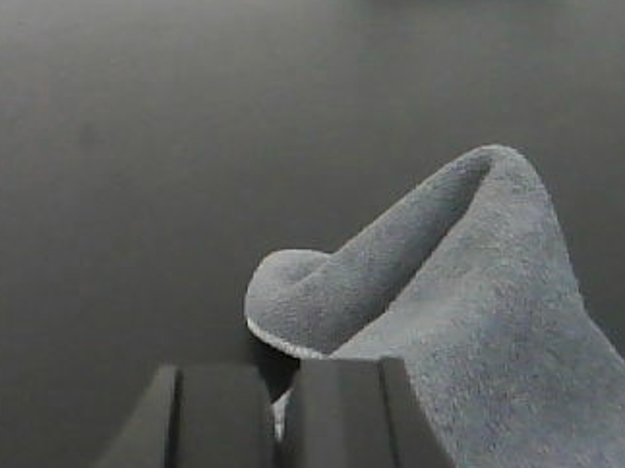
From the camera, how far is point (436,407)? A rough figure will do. Roughly 27 centimetres
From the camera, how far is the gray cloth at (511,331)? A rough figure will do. Roughly 27 centimetres
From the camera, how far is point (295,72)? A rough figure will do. Roughly 56 centimetres
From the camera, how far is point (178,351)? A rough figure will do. Roughly 36 centimetres
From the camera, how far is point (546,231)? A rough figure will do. Roughly 29 centimetres
